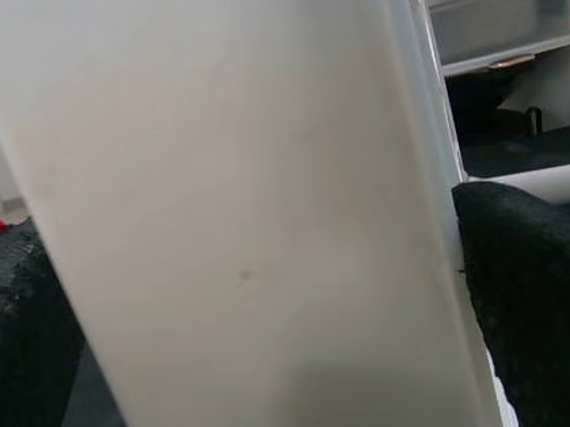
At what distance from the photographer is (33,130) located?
0.068 metres

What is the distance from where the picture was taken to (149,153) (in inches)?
2.77

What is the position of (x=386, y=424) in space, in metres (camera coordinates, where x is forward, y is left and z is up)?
(0.088, -0.015, -0.032)

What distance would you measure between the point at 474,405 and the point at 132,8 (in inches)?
2.93

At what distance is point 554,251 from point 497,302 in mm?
14

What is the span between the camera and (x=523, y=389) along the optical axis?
3.21 inches

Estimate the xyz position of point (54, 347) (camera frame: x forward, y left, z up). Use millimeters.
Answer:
(75, 31, -18)

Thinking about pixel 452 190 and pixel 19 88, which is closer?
pixel 19 88

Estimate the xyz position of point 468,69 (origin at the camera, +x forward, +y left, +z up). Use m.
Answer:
(0.867, -0.283, 0.223)

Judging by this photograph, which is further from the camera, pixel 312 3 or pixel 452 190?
pixel 452 190

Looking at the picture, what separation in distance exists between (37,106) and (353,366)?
57 millimetres

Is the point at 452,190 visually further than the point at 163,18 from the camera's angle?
Yes

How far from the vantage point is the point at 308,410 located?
87mm

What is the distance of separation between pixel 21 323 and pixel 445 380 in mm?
60

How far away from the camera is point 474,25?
2.819ft

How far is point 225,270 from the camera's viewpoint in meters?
0.077

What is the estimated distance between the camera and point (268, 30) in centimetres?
6.7

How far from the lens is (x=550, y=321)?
7.4 cm

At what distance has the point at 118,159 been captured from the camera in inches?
2.76

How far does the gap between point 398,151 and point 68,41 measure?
44 mm

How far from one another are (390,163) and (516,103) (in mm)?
1002
